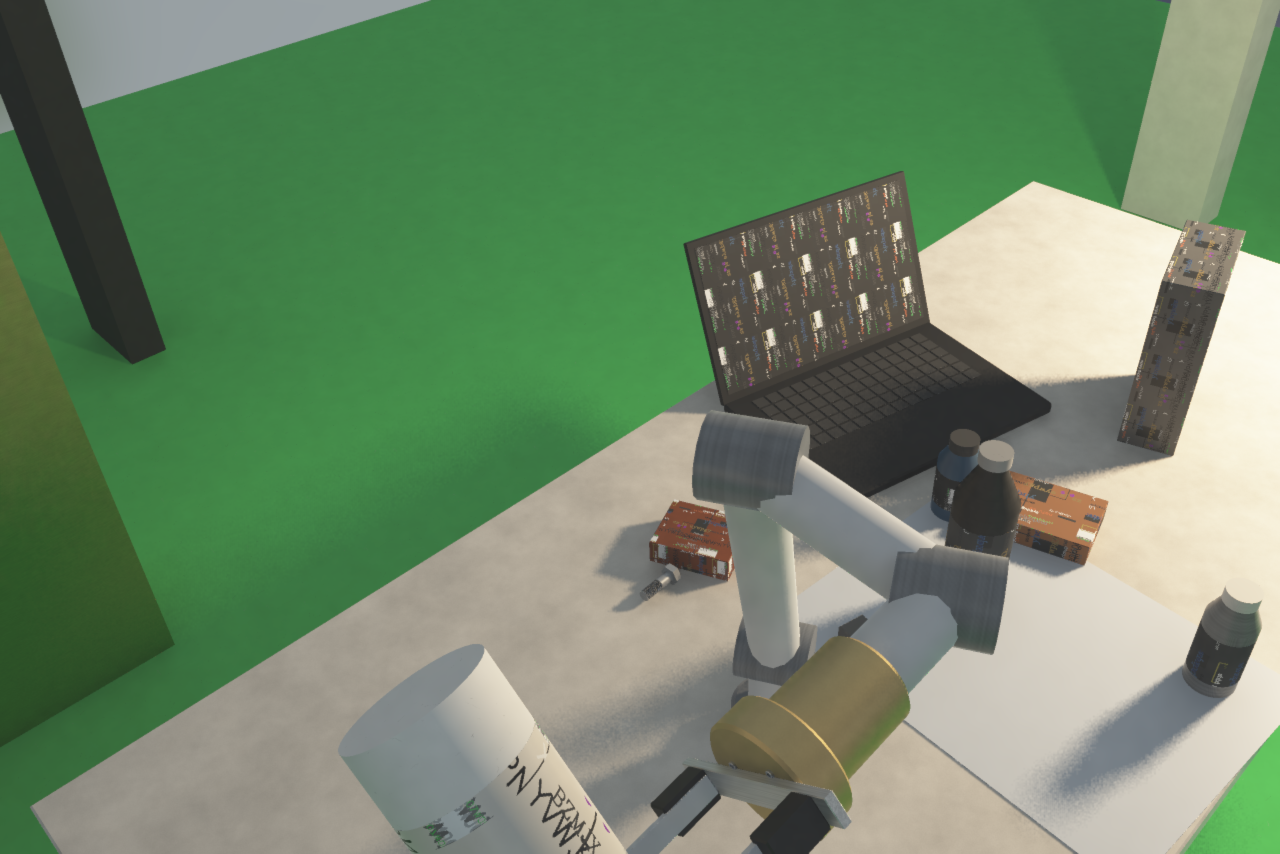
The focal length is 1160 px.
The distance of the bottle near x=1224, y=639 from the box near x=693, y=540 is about 49 cm.
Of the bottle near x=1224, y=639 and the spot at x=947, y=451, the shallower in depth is the bottle near x=1224, y=639.
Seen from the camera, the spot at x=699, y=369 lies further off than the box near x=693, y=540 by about 189 cm.
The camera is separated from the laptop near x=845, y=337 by 145 cm.
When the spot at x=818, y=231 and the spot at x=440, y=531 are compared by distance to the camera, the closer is the spot at x=818, y=231.
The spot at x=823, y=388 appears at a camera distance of 140 cm.
